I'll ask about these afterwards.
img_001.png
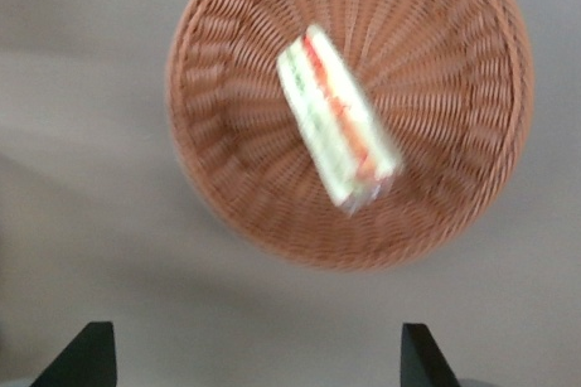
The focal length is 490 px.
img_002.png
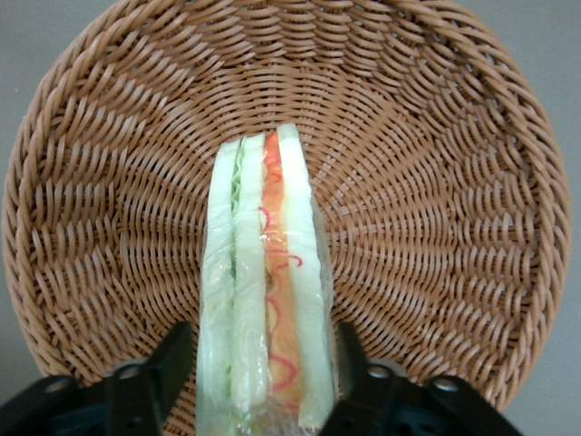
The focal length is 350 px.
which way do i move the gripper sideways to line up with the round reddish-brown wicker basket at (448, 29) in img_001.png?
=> right
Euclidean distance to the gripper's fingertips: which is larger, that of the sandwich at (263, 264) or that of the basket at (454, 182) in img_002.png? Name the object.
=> the basket
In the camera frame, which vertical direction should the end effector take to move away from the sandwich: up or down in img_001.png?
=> down
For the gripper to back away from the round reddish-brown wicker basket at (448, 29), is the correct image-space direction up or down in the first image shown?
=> down
